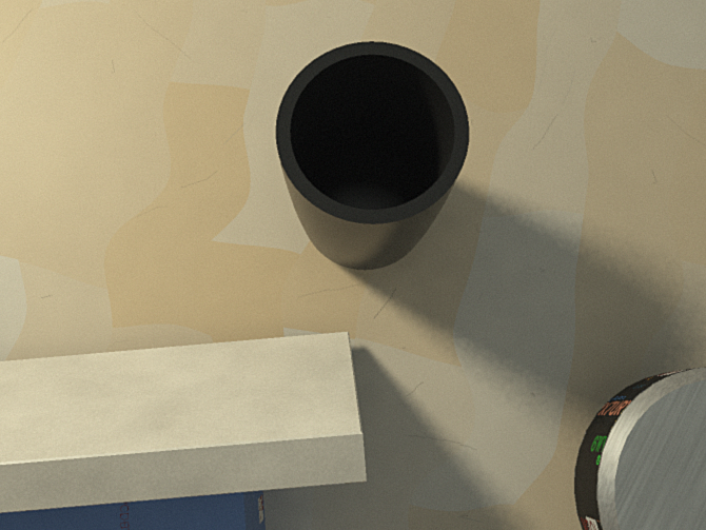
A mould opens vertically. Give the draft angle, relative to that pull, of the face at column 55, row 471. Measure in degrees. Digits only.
63
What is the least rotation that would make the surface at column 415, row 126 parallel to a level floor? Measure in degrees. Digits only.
88
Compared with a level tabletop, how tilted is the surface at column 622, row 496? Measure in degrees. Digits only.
0
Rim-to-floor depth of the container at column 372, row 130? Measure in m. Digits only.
0.075
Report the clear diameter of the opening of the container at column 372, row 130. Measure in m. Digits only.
0.047
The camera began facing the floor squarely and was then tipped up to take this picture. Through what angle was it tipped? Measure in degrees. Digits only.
11
